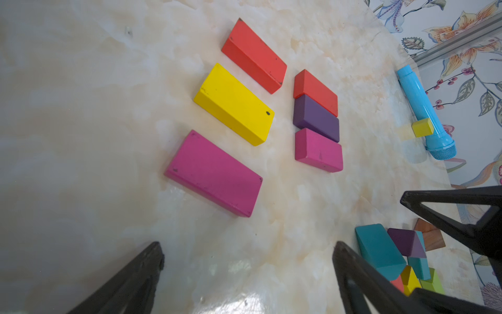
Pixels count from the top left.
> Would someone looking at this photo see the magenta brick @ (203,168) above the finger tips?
Yes
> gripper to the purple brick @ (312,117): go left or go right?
Right
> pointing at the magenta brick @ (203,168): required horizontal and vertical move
Left: 0.028m; up: 0.032m
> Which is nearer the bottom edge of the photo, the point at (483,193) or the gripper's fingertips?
The gripper's fingertips
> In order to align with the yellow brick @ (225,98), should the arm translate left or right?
Left
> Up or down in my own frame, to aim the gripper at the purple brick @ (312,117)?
Up
